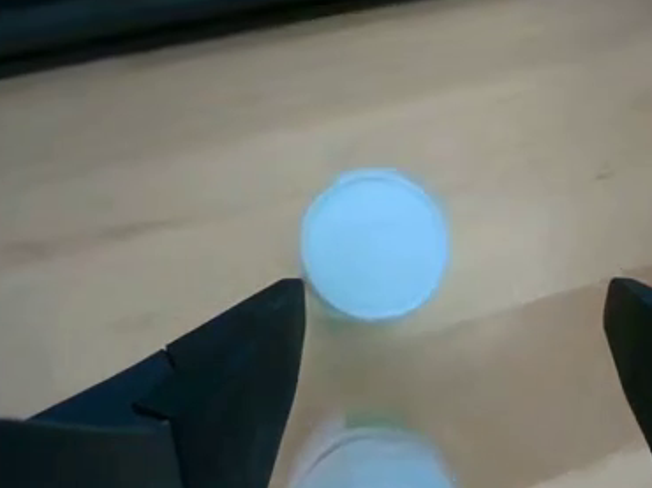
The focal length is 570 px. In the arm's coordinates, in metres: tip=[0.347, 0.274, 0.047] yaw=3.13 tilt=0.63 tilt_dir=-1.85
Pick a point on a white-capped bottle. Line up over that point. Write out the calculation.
White-capped bottle: at (374, 244)
Spot straight below the gripper: (404, 326)
Offset right in the picture: about -0.017 m
Offset up in the picture: about 0.010 m
Picture right, in the arm's axes = (cos(yaw), sin(yaw)) = (cos(3.13), sin(3.13)) = (-1.000, 0.012)
Picture up, in the arm's axes = (-sin(yaw), cos(yaw)) = (-0.012, -1.000)
Move = offset right * picture right + offset up * picture up = -0.017 * (-1.000, 0.012) + 0.010 * (-0.012, -1.000) = (0.017, -0.010) m
New position = tip + move = (0.347, 0.274) + (0.017, -0.010) = (0.364, 0.264) m
Length of the move = sqrt(0.017^2 + (-0.010)^2) = 0.01972 m
Lined up before the move (within 0.02 m)? 0.01972 < 0.02, so yes
